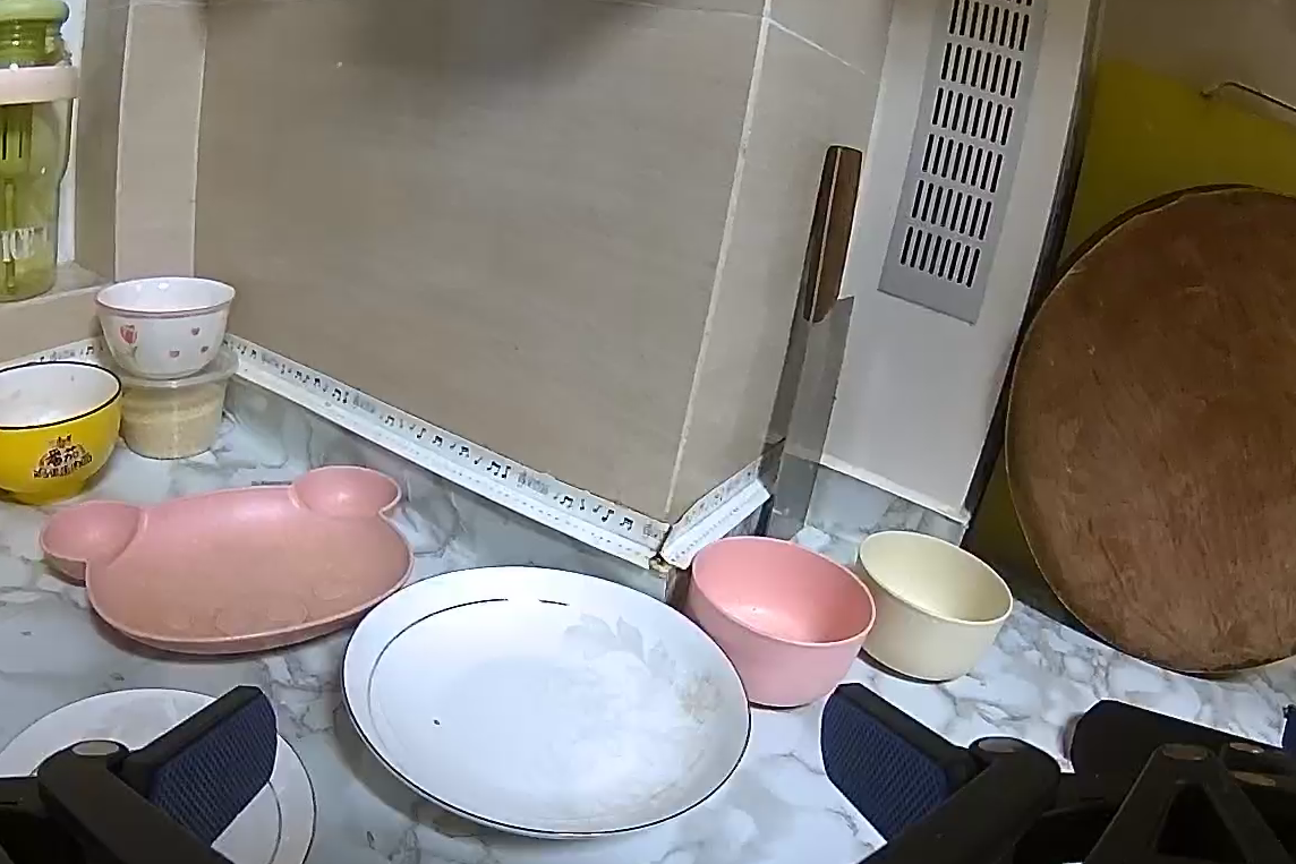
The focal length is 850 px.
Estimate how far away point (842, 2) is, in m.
0.435
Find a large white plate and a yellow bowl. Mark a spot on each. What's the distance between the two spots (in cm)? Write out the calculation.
Large white plate: pixel (537, 699), depth ≈ 44.5 cm
Yellow bowl: pixel (40, 428), depth ≈ 48.1 cm
Difference in the image plane ≈ 35.9 cm
Depth difference = 48.1 - 44.5 = 3.6 cm
Straight-line distance = √(difference in the image plane² + depth difference²) = √(35.9² + 3.6²) = 36.1 cm
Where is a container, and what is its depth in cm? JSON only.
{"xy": [172, 418], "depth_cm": 61.2}
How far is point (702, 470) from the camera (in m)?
0.508
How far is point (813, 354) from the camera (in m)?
0.563
